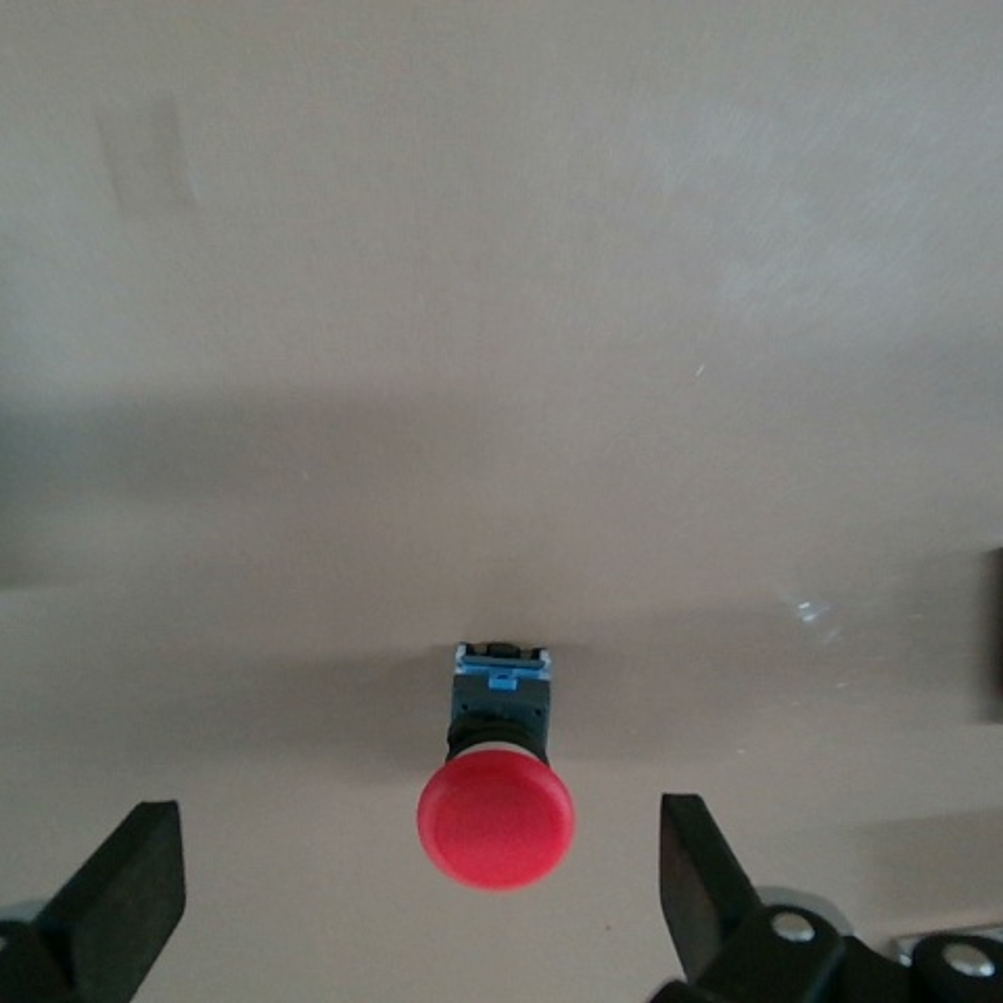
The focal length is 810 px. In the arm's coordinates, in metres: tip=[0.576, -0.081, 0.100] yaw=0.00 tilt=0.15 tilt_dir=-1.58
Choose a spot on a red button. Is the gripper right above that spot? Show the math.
Red button: at (496, 822)
Spot straight below the gripper: (444, 627)
Offset right in the image ≈ 0.015 m
Offset up in the image ≈ -0.021 m
Image right, in the arm's axes = (cos(yaw), sin(yaw)) = (cos(0.00), sin(0.00)) = (1.000, 0.000)
Image up, in the arm's axes = (-sin(yaw), cos(yaw)) = (0.000, 1.000)
Move = offset right · image right + offset up · image up = 0.015 · (1.000, 0.000) + (-0.021) · (0.000, 1.000) = (0.015, -0.021) m
New position = tip + move = (0.576, -0.081) + (0.015, -0.021) = (0.591, -0.102) m
Distance to move = √(0.015² + (-0.021)²) = 0.026 m
Lined up (within 0.02 m)? 0.026 ≥ 0.02, so no
